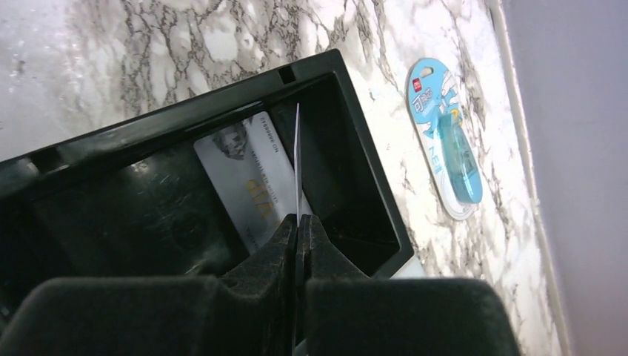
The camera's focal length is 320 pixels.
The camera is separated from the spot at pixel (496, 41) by 38.9 cm.
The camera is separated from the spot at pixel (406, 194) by 29.5 cm.
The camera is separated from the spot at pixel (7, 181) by 9.0 cm.
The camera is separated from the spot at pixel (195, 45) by 19.3 cm.
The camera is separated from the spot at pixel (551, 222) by 45.5 cm.
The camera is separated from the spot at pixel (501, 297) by 38.7 cm.
